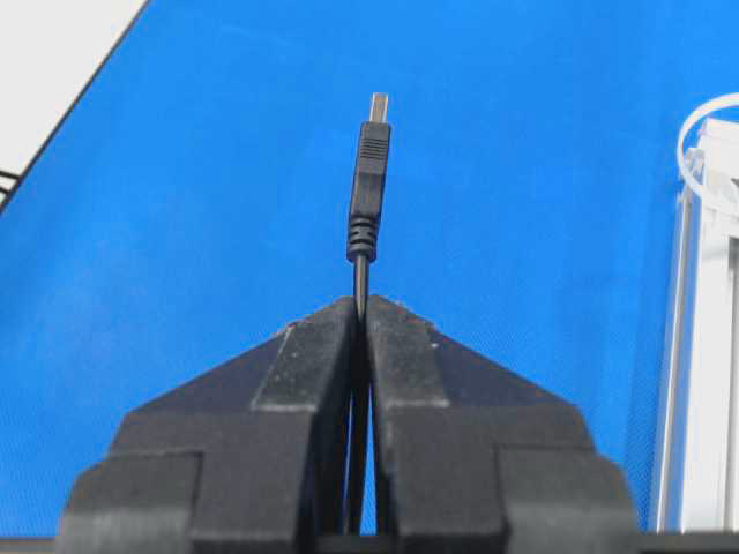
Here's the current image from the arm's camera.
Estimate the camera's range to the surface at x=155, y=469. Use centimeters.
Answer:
7.3 centimeters
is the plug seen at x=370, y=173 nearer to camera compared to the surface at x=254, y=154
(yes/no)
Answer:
Yes
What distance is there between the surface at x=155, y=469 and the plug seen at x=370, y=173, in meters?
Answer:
0.108 meters
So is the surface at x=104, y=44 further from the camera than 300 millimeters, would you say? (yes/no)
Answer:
Yes
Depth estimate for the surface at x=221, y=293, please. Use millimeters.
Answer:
288 millimeters
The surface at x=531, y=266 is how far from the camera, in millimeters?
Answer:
298 millimeters
